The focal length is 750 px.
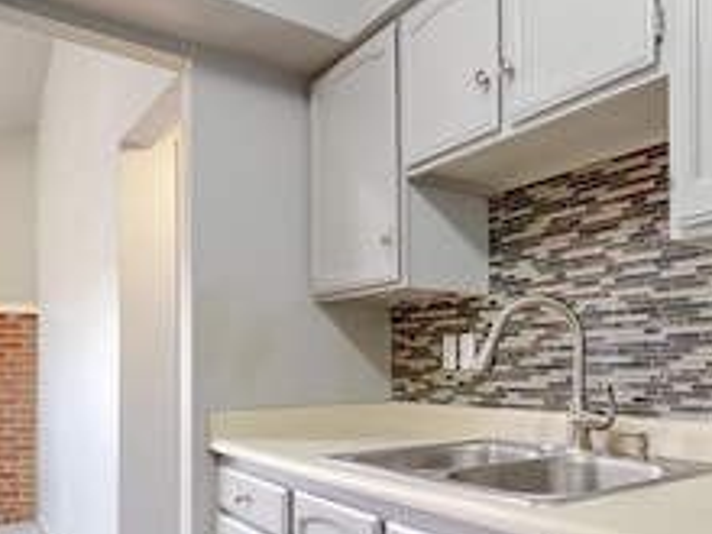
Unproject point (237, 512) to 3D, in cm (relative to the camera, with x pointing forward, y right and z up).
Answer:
(214, -29, -68)

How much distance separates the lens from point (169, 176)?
145 inches

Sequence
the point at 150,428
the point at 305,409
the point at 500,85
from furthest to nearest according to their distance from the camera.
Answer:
the point at 150,428 → the point at 305,409 → the point at 500,85

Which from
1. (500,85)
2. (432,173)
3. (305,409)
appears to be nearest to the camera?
(500,85)

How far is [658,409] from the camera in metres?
1.56

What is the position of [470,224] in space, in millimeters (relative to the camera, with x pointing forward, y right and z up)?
(2186, 347, 118)

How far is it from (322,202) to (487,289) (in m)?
0.64

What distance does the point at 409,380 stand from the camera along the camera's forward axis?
2556 millimetres

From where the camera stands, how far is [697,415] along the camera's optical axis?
4.80ft

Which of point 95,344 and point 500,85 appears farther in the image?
point 95,344

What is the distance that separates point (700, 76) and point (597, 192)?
63 cm

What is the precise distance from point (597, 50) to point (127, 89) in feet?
8.25

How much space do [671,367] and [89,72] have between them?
11.5 ft

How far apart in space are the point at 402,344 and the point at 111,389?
144 cm

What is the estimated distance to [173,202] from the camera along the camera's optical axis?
11.9 feet

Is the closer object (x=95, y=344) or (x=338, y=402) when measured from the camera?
(x=338, y=402)

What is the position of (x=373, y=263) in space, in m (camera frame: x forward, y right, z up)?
(2.20, 0.07, 0.00)

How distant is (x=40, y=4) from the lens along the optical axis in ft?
7.69

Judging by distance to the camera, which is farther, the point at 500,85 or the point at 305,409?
the point at 305,409

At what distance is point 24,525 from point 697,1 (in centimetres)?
558

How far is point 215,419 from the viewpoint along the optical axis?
2381 millimetres

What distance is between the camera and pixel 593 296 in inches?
69.9

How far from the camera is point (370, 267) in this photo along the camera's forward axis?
2.21 meters
